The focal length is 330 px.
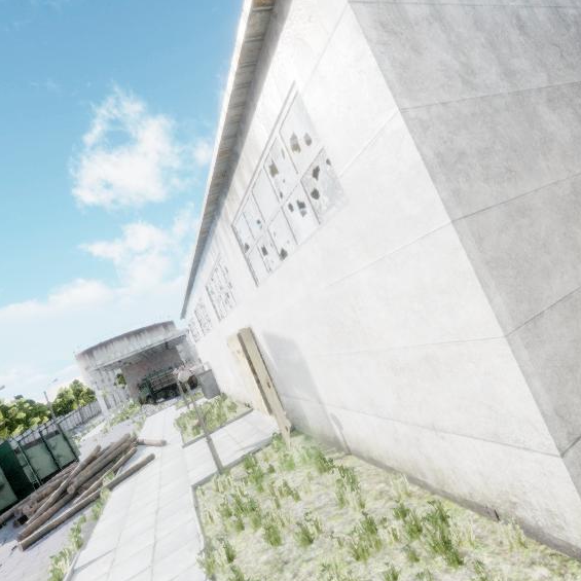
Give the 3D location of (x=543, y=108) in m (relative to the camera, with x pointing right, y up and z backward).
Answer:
(3.60, 2.58, -4.66)

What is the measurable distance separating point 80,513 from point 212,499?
7396mm

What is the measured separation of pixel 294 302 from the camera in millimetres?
7910

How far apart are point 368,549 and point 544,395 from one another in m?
3.34

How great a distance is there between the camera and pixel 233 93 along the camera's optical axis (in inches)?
244

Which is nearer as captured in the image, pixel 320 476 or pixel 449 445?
pixel 449 445

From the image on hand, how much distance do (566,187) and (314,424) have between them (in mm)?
8080

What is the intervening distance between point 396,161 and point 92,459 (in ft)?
67.9

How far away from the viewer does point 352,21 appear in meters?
3.78

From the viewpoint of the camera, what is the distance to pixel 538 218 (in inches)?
160

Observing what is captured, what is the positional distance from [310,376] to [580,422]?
230 inches

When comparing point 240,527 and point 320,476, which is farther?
point 320,476

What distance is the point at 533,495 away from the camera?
3.78 meters

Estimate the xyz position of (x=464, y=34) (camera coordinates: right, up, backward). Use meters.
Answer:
(2.31, 3.40, -4.39)

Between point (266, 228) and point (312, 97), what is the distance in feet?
11.7

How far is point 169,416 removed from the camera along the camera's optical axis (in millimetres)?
28124

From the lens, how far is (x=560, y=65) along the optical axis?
5109 mm

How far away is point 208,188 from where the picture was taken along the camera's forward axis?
9.49 metres

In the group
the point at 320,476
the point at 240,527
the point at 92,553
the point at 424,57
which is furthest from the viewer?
the point at 92,553

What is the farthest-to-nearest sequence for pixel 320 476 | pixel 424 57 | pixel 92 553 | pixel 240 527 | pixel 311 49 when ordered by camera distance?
pixel 92 553, pixel 320 476, pixel 240 527, pixel 311 49, pixel 424 57

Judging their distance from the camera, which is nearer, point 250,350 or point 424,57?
point 424,57

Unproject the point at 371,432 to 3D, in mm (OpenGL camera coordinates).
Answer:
(1676, -2924, -6717)

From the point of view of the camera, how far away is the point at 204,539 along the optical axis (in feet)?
22.6
